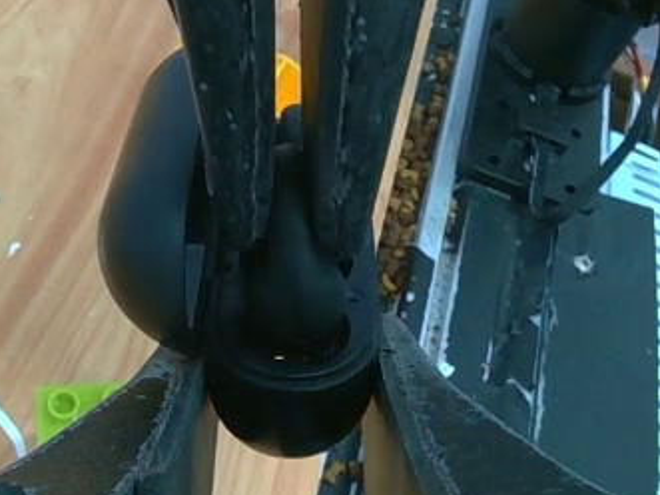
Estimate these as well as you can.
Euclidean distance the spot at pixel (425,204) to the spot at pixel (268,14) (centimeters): 32.3
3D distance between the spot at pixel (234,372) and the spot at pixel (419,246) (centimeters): 28.2
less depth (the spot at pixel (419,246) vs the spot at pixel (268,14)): spot at pixel (268,14)
